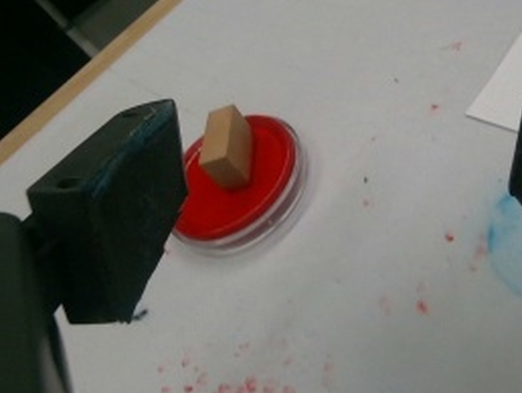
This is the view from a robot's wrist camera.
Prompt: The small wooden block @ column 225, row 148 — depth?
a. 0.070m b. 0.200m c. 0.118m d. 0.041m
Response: b. 0.200m

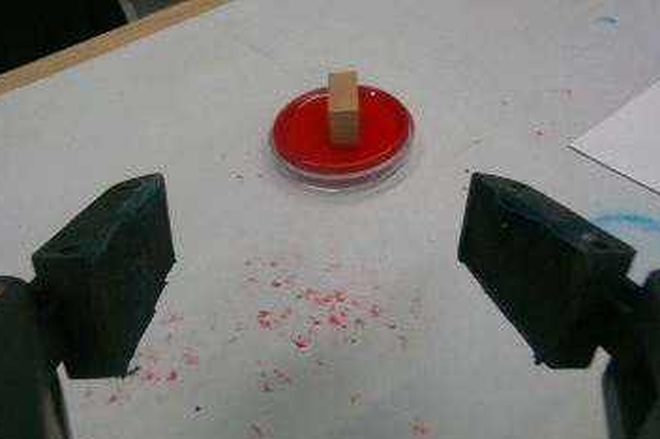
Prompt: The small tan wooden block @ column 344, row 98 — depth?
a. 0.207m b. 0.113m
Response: a. 0.207m

